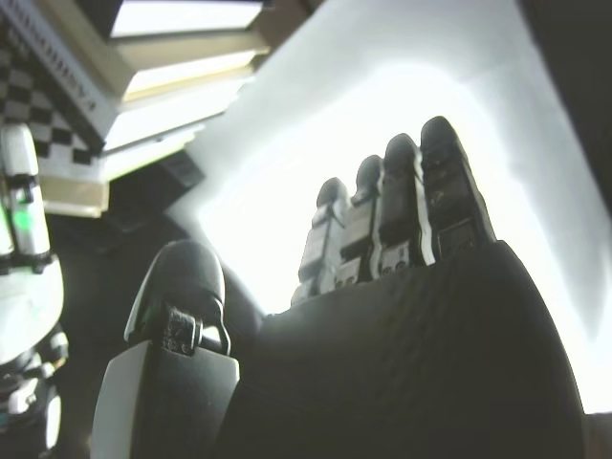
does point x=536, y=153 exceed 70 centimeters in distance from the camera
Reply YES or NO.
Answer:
NO
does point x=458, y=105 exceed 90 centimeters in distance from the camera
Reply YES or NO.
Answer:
NO
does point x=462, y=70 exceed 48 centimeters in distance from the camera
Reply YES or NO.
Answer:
NO
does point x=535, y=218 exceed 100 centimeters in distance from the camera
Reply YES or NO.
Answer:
NO
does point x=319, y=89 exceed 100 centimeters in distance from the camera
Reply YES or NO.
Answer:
NO
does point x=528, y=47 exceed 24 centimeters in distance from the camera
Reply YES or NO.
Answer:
YES
